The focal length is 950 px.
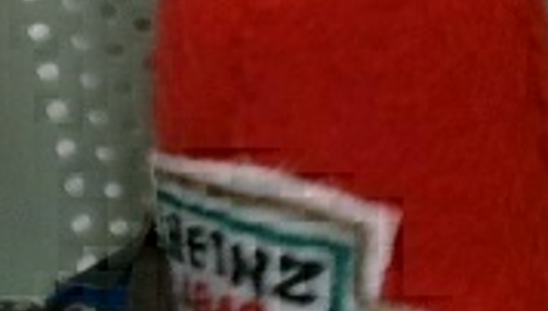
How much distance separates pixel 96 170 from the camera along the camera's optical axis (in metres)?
0.183

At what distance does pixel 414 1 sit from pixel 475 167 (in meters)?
0.030

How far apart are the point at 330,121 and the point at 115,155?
0.048 metres

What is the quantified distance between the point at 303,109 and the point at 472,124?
0.096 feet

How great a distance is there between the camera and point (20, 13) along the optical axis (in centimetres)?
17.5

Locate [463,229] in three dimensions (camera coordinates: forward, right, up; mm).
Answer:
(164, 32, -12)

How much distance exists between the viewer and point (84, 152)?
18.2cm

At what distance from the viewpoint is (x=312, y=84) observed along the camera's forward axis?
0.155 meters

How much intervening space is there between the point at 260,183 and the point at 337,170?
0.013m

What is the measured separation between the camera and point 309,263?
159mm

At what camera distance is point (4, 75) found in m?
0.177

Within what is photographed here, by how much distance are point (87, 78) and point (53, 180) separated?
0.021 m

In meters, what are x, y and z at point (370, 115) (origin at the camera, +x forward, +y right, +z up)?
(0.158, 0.016, 0.007)

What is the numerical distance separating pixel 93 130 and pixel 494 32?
7.6 cm

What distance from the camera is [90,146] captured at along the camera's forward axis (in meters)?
0.182

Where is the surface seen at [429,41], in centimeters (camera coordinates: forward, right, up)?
(15.8, 2.6, 1.9)

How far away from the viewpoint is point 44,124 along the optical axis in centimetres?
18.0

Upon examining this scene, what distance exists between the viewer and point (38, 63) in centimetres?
17.8
